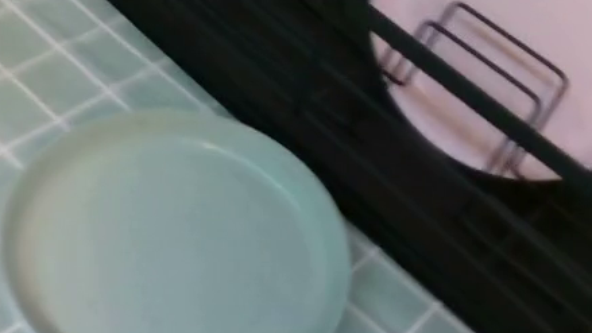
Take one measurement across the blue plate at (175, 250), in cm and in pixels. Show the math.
Real size ~ 18.7 cm
Opposite edges: (3, 258), (348, 258)
Apparent size = 348 - 3 = 345 px
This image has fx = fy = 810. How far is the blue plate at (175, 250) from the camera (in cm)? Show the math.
Distance from the camera = focal length * real size / apparent size = 810 * 18.7 / 345 = 43.9 cm
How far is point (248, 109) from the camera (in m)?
0.532
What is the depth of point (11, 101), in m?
0.506
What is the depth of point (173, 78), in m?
0.546
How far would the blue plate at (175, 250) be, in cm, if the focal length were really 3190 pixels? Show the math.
Distance from the camera = focal length * real size / apparent size = 3190 * 18.7 / 345 = 172.9 cm
